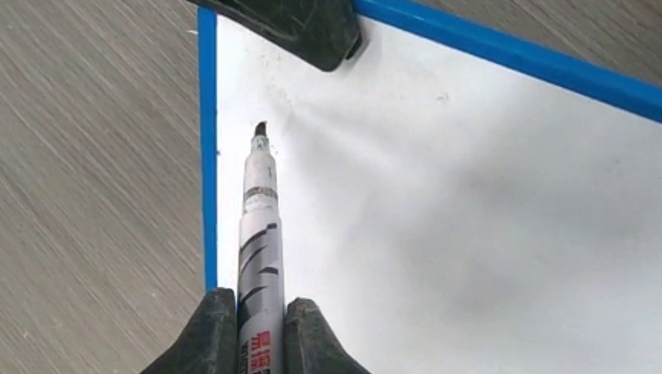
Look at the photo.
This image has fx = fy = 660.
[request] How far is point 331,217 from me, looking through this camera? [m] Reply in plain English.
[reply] About 0.208 meters.
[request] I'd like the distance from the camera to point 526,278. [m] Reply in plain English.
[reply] I'd say 0.194 meters.
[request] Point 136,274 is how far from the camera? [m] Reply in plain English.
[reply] The depth is 0.358 meters.
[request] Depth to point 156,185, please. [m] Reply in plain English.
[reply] 0.361 meters or so.
